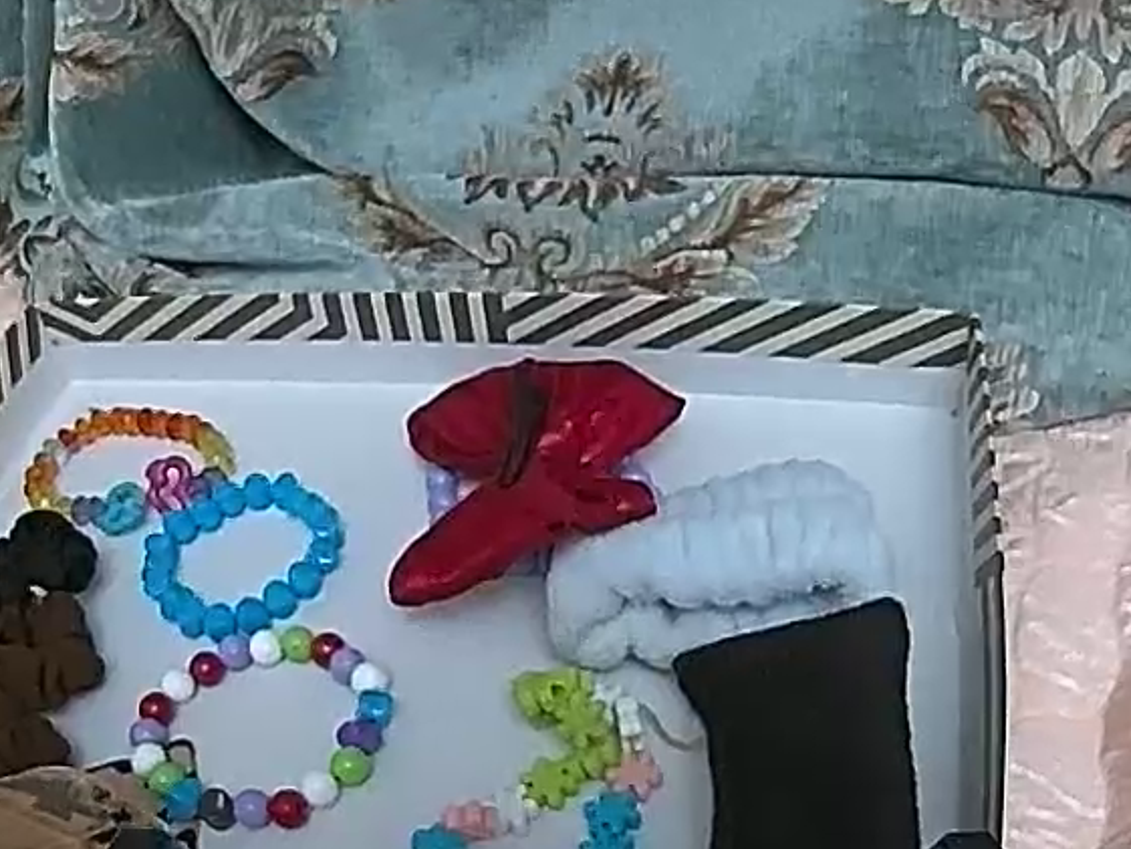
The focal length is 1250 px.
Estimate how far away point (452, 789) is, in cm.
29.6
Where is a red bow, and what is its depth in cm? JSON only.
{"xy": [525, 476], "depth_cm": 31.5}
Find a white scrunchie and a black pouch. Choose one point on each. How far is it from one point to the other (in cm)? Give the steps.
White scrunchie: pixel (726, 563), depth ≈ 29.3 cm
Black pouch: pixel (807, 819), depth ≈ 24.3 cm
Offset across the image ≈ 5.2 cm
Depth offset = 29.3 − 24.3 = 5.0 cm
Straight-line distance = √(offset across the image² + depth offset²) = √(5.2² + 5.0²) = 7.2 cm
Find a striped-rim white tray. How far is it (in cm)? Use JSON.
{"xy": [503, 317], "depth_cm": 38.7}
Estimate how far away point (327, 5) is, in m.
0.47
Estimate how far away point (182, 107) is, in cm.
49.1
